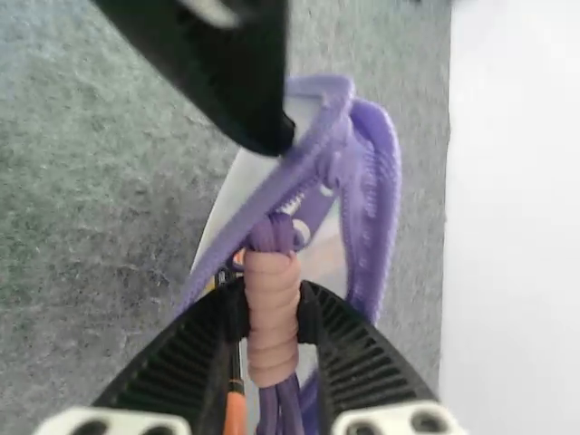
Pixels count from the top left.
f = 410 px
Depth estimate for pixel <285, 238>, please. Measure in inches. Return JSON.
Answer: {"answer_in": 4.4}
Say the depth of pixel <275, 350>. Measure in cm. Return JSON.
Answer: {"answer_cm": 11.7}
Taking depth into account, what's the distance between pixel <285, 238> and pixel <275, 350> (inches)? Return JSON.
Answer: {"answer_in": 1.3}
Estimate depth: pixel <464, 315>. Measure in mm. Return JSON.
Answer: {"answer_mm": 447}
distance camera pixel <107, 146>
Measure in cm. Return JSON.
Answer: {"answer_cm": 25.9}
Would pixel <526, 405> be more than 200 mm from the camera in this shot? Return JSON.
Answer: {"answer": true}
